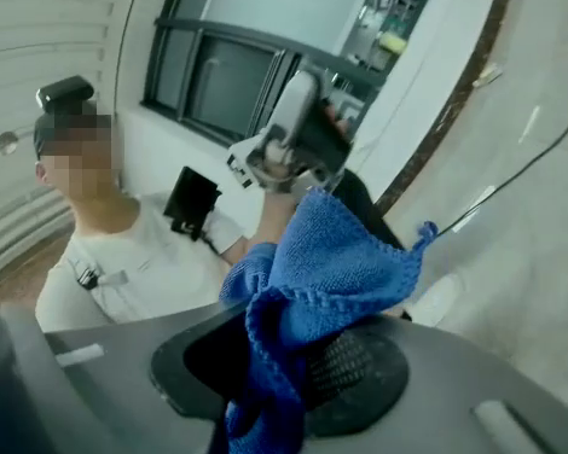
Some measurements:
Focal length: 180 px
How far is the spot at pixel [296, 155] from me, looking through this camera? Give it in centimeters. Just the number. 21.1
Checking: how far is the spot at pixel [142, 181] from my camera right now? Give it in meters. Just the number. 1.728
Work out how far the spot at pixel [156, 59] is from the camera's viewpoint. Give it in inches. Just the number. 47.0
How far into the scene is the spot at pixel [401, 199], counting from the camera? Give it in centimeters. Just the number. 94.1
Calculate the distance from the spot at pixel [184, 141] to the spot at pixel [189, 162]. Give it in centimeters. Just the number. 17.9
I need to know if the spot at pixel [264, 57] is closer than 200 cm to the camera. Yes
